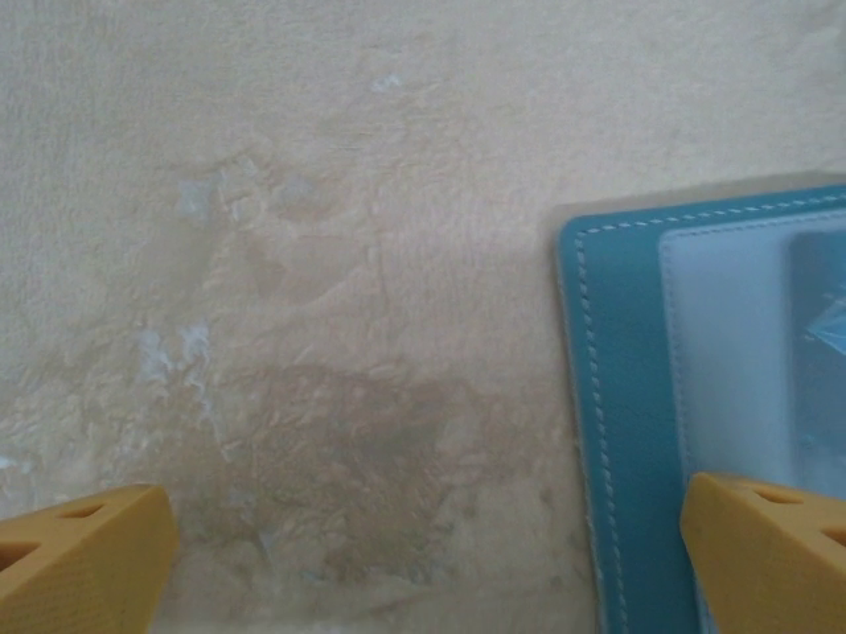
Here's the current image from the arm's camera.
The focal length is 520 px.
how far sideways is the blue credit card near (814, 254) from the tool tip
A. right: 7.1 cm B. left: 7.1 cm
A
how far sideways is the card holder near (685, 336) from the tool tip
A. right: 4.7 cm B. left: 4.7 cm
A
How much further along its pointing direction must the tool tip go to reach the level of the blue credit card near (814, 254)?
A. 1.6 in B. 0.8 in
B
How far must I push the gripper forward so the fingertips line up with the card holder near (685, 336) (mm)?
12 mm
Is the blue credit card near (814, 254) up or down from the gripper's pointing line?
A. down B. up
B
